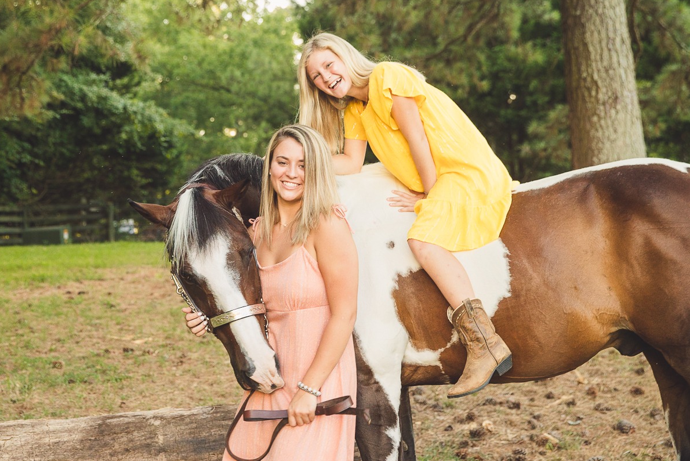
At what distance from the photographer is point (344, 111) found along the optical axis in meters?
2.89

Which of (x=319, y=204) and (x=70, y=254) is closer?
(x=319, y=204)

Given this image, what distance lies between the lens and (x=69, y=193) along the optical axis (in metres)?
20.2

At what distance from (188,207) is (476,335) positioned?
1.18 m

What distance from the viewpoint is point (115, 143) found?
64.2 ft

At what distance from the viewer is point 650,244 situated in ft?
7.39

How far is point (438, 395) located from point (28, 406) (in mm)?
3140

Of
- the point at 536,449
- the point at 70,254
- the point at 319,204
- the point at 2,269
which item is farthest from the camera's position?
the point at 70,254

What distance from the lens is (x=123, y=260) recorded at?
11.7 metres

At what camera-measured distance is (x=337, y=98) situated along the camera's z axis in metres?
2.81

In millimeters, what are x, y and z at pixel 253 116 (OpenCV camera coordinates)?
(-2858, -3570, 18833)

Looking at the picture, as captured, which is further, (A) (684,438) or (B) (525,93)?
(B) (525,93)

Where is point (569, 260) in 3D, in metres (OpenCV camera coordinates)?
(0.88, 0.12, 2.34)

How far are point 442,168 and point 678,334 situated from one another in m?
1.12

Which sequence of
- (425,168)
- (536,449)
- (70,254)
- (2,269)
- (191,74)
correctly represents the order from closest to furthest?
(425,168), (536,449), (2,269), (70,254), (191,74)

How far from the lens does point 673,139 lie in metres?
14.5

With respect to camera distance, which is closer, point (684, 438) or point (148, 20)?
point (684, 438)

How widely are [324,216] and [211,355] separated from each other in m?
4.38

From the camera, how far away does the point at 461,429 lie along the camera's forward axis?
4.08m

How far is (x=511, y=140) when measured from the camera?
17045 mm

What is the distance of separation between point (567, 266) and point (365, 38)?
640 cm

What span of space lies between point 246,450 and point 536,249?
1346 millimetres

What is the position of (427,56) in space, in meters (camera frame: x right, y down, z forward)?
(1.14, -2.43, 8.33)
